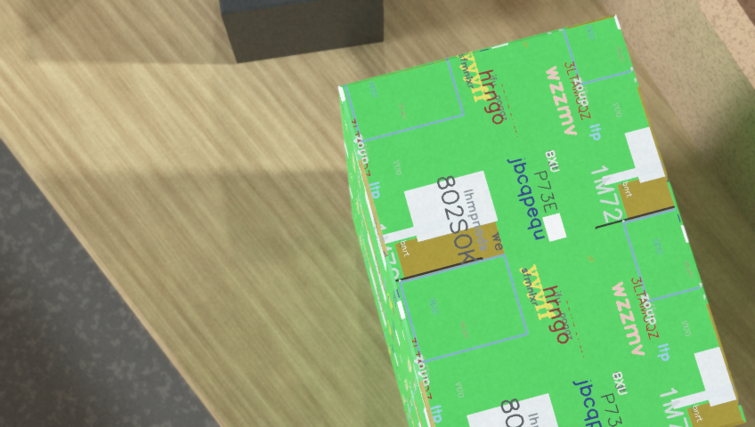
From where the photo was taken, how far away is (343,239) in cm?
49.3

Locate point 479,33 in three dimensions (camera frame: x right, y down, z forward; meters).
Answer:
(0.036, -0.064, 0.508)

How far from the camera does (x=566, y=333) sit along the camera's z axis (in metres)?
0.329

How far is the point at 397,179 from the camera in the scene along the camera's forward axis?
0.336 meters

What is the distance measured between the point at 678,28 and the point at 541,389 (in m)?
0.173

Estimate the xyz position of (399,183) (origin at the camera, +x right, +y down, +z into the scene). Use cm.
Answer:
(0.5, -0.7, 33.6)

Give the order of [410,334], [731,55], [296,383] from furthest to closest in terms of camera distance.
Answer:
[296,383], [731,55], [410,334]

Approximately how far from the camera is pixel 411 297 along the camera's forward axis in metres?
0.331

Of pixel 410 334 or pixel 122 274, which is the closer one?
pixel 410 334

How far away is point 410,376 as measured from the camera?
365 mm

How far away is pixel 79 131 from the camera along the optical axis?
0.502m

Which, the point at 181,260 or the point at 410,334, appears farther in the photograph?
the point at 181,260

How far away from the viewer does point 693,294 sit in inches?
13.01

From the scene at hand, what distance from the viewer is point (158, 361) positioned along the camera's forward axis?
141.1 centimetres

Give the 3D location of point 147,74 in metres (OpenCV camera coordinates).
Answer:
(-0.081, -0.049, 0.506)

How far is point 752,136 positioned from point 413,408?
0.139 meters

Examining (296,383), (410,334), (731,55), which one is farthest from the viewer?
(296,383)

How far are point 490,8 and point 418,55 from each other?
0.031 meters

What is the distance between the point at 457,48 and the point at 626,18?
5.9cm

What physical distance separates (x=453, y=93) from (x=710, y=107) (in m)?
0.155

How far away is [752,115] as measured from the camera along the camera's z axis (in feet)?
1.436

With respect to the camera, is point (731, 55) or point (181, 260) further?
point (181, 260)

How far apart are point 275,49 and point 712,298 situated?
0.172 meters
